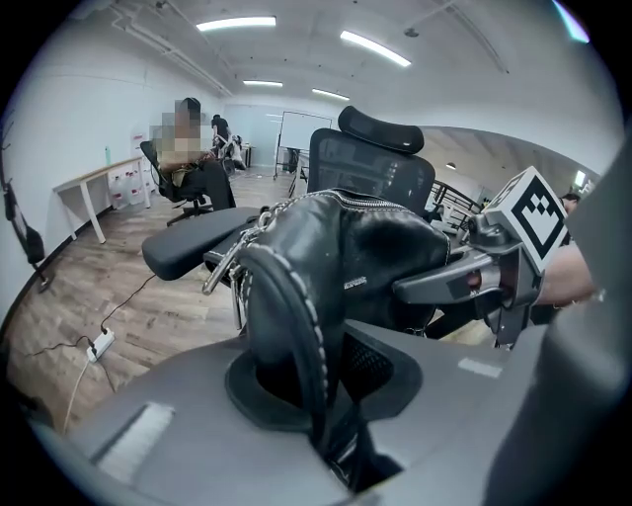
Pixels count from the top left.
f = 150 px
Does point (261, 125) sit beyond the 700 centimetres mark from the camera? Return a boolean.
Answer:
False
